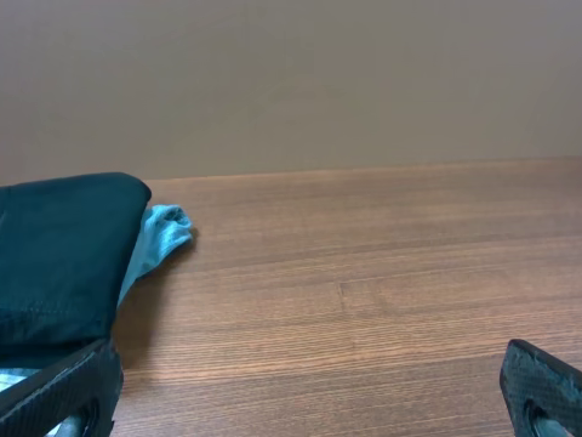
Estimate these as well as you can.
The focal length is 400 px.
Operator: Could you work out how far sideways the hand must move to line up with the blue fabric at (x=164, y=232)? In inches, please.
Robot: left: 6.1
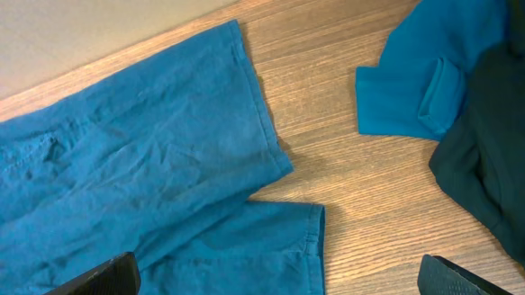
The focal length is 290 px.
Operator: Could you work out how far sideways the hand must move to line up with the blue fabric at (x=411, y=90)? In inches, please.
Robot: right: 5.1
